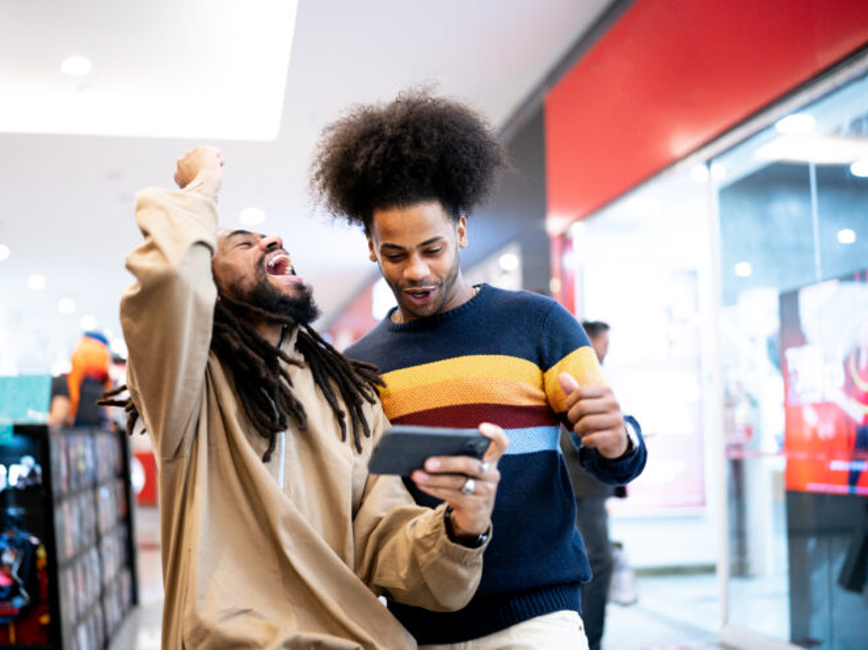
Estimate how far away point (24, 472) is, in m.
3.27
